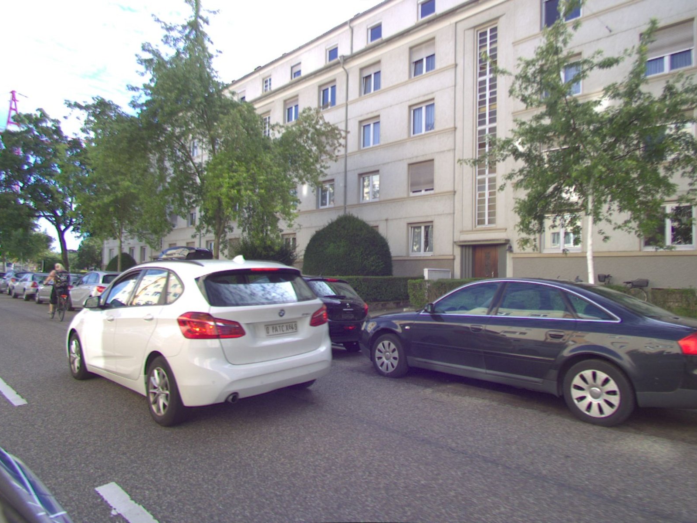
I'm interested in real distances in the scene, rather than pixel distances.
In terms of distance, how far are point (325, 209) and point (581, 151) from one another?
743 inches

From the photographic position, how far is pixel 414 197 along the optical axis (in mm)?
21941

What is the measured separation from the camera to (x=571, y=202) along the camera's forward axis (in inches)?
381

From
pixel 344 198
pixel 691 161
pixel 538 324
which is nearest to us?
pixel 538 324

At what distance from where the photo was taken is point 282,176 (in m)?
17.1

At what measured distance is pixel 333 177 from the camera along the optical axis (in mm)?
26276

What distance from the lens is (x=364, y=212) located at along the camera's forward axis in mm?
24371

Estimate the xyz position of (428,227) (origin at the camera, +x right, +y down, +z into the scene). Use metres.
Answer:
(4.06, -1.66, 21.87)

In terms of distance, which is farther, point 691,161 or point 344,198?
point 344,198

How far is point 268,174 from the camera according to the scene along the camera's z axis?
16.9 m

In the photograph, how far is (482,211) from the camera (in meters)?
19.8

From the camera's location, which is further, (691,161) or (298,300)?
(691,161)

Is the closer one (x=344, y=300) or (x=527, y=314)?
(x=344, y=300)

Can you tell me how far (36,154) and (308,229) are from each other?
22736 mm

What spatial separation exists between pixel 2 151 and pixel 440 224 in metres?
32.1

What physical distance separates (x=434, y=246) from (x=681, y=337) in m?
17.5

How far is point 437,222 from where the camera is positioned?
2099 cm

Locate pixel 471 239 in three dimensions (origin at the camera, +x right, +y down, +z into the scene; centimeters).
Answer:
(568, -101, 1977)

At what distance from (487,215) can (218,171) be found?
13.4 meters

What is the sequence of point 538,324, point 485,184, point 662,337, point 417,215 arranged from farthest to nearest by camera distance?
point 417,215, point 485,184, point 538,324, point 662,337

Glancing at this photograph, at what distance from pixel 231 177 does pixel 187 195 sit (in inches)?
147

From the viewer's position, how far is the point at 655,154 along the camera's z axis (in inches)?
353

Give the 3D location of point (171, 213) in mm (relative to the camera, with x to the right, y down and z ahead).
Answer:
(-7709, -2022, 19354)
